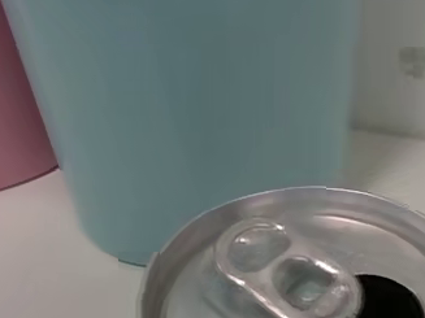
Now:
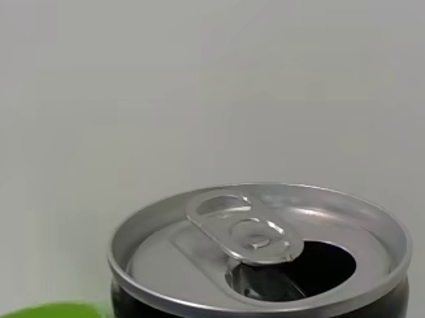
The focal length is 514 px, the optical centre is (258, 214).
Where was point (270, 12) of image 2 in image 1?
out of view
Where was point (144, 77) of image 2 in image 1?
out of view
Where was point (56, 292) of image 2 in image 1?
out of view
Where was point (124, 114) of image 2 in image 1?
out of view
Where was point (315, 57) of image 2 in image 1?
out of view
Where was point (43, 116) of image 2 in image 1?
out of view
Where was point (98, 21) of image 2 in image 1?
out of view
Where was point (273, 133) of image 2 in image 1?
out of view
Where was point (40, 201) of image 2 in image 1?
out of view
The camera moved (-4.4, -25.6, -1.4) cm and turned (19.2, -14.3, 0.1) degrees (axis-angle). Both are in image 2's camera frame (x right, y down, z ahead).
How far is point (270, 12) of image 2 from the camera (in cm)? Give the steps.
In image 1: out of view, so can't triangulate
Estimated depth ~ 33.9 cm
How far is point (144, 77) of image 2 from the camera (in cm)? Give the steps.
In image 1: out of view, so can't triangulate
Estimated depth ~ 39.1 cm
